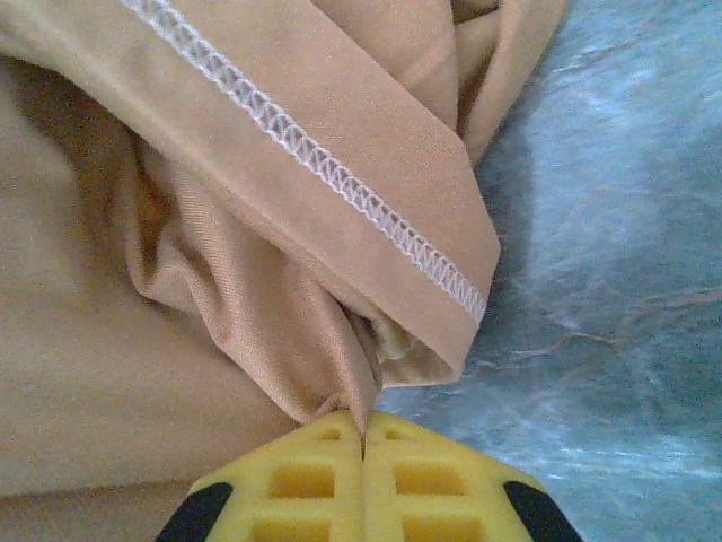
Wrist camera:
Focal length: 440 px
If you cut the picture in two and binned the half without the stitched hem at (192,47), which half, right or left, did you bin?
right
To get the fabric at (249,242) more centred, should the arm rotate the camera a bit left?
yes
